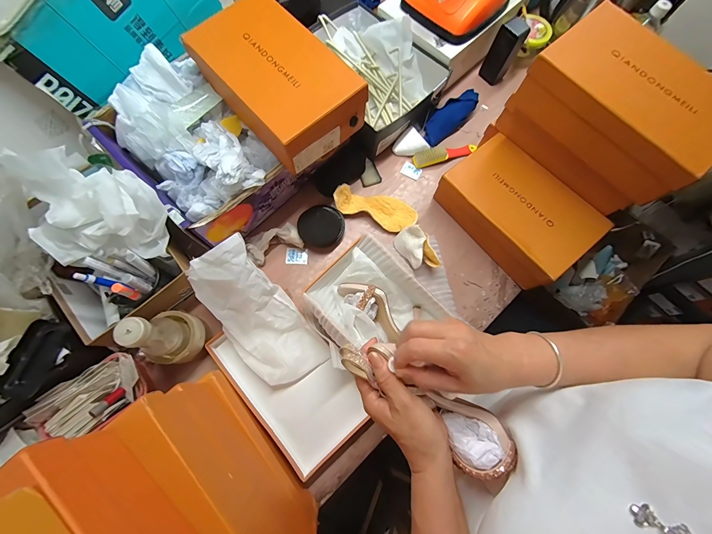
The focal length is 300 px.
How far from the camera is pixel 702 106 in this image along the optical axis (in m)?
0.435

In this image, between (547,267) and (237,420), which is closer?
(237,420)

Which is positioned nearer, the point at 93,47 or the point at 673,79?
the point at 673,79

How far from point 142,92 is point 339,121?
14.47 inches

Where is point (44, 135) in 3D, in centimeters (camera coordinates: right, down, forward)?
(-58.5, -24.7, 56.3)

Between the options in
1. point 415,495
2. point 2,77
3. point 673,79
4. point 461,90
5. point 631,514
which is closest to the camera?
point 631,514

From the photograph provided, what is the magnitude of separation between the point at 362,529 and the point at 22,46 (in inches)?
58.14

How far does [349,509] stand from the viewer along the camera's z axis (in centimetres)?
105.8

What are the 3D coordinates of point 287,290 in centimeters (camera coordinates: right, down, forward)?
(-14.3, 4.9, 62.4)

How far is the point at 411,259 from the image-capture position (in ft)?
2.001

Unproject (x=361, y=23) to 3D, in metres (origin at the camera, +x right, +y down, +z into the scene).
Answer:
(0.012, -0.603, 0.741)

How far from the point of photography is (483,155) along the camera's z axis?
0.624m

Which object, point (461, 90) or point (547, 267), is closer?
point (547, 267)

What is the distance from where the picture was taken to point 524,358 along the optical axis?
300 mm

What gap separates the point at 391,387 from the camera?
30.0 cm

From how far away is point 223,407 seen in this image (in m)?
0.458

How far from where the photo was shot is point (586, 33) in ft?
1.512

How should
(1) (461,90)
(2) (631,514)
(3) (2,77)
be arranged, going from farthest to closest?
1. (1) (461,90)
2. (3) (2,77)
3. (2) (631,514)

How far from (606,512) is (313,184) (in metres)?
0.647

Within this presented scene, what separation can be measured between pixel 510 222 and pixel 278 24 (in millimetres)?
540

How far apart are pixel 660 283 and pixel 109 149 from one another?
1.632 m

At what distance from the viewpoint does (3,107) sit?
0.513 meters

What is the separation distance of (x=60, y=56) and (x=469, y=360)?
2.449 ft
